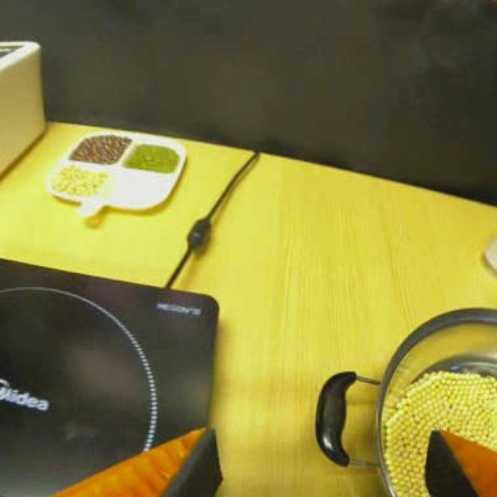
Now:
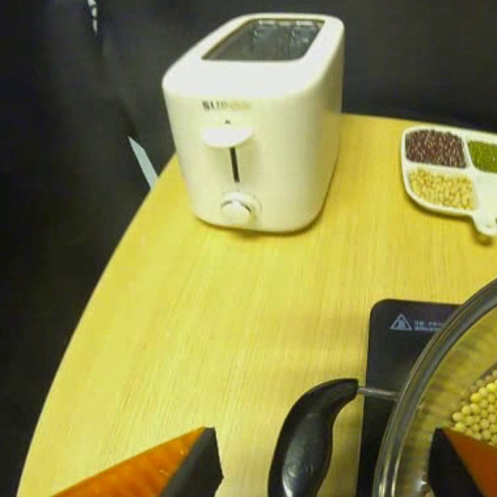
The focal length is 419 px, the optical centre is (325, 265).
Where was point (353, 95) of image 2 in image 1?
[67, 106]
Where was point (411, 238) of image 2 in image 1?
[40, 217]
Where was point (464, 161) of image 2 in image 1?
[117, 160]
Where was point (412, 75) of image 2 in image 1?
[108, 87]
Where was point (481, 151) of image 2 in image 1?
[145, 152]
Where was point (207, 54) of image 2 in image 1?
out of view
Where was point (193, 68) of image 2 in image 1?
out of view
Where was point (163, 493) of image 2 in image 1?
on the gripper
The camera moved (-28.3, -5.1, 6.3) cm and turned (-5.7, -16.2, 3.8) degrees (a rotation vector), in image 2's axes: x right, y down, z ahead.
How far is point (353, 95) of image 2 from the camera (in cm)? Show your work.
Same point in image 1: (67, 106)
Lens distortion: too large to triangulate
Depth ≈ 48.8 cm
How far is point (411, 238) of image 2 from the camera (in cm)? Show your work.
Same point in image 1: (40, 217)
Lens distortion: too large to triangulate
Depth ≈ 37.3 cm
